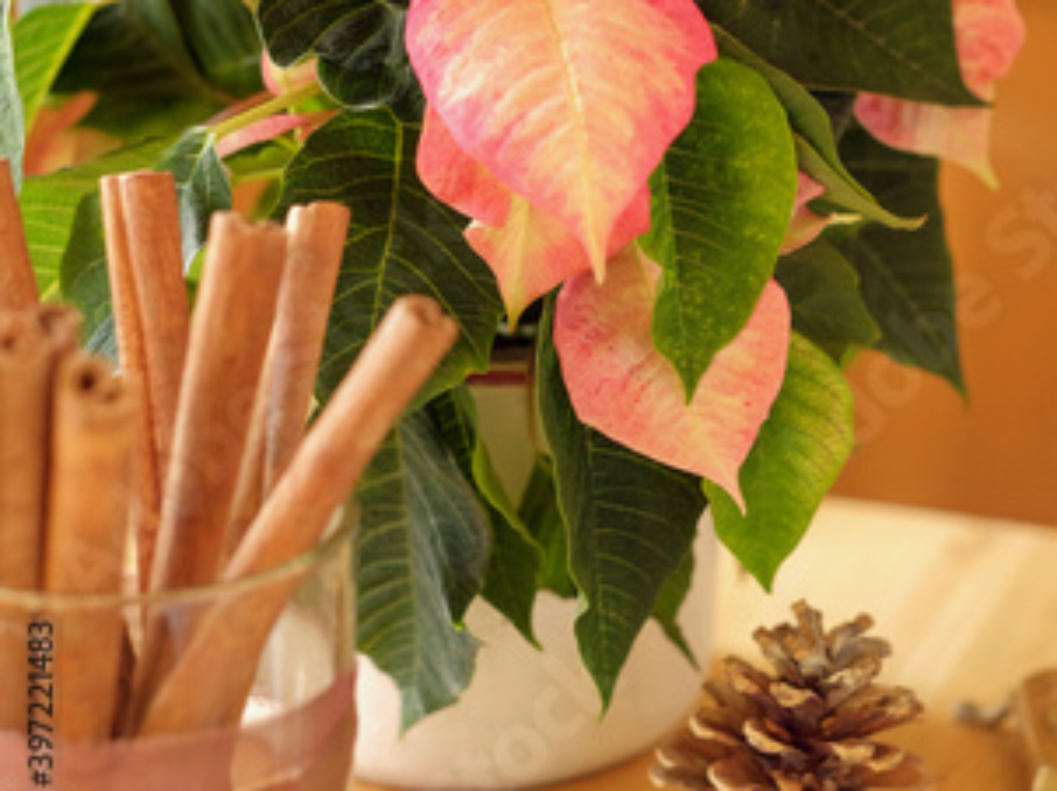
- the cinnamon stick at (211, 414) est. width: 0.013 metres
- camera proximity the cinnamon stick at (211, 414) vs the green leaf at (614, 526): the cinnamon stick
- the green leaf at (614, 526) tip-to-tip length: 0.088 metres
